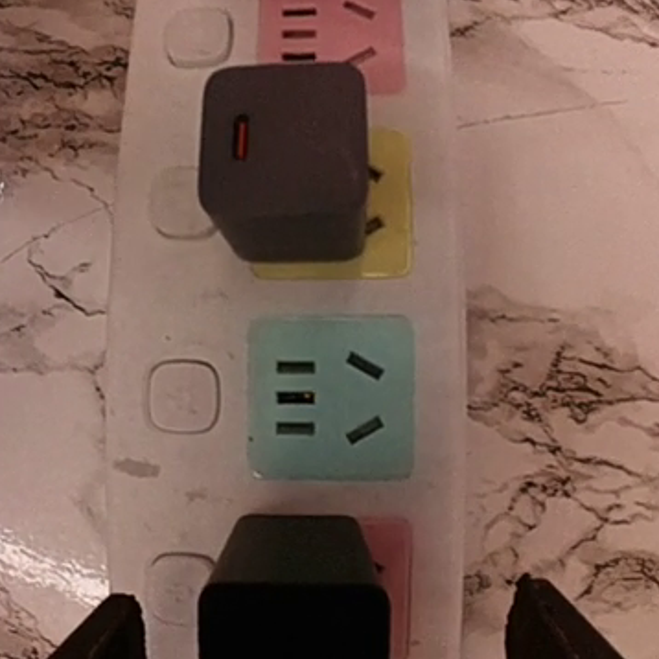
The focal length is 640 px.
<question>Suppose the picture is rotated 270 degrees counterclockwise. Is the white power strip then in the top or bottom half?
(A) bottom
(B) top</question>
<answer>(B) top</answer>
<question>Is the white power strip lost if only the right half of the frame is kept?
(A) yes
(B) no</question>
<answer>(A) yes</answer>
